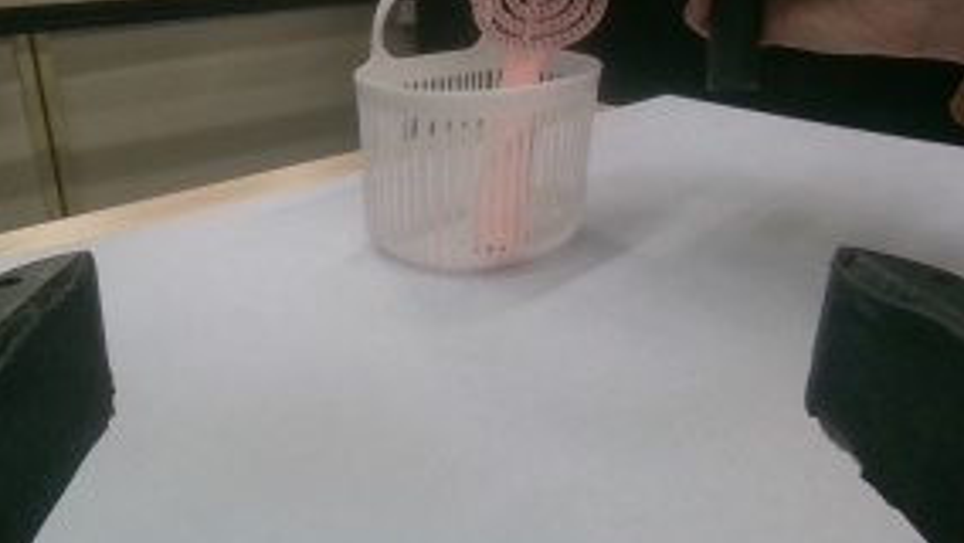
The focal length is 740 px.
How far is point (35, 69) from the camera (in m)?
1.35
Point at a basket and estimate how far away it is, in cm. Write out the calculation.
Pixel: (476, 147)
Endpoints: (356, 108), (589, 135)
Apparent span = sqrt((589 - 356)^2 + (135 - 108)^2) = 235 px
True span: about 11.8 cm
Depth = focal length * true span / apparent span = 740 * 11.8 / 235 = 37.2 cm
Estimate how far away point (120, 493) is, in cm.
23.1
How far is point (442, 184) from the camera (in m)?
0.35
